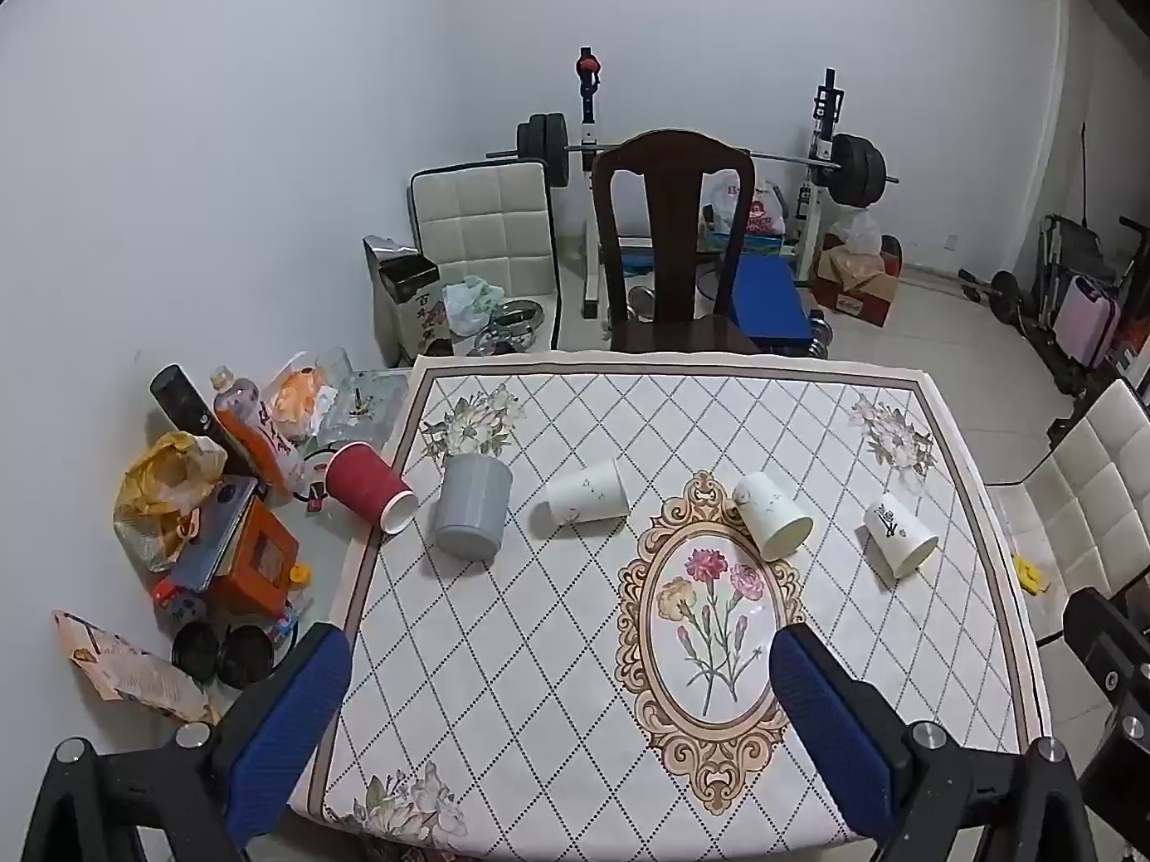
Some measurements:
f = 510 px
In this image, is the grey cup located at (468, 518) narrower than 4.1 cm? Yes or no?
no

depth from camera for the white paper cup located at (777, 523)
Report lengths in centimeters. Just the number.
51.1

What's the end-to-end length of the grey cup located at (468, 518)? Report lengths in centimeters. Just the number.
12.1

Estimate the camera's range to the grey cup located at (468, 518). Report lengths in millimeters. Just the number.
542

